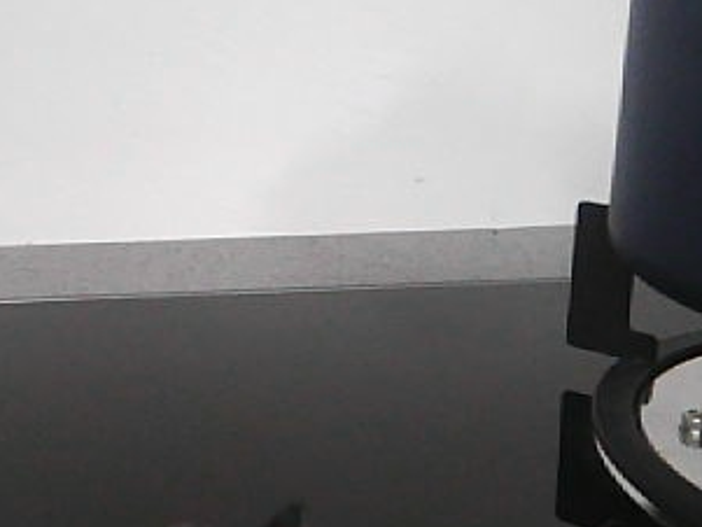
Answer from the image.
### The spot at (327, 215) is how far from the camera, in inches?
22.6 in

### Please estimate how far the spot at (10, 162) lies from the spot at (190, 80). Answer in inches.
3.8 in

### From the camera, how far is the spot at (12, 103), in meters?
0.533 m

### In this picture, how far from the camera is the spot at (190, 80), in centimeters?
54.2 cm

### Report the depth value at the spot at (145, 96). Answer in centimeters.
54.1 cm

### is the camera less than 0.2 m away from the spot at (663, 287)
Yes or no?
no

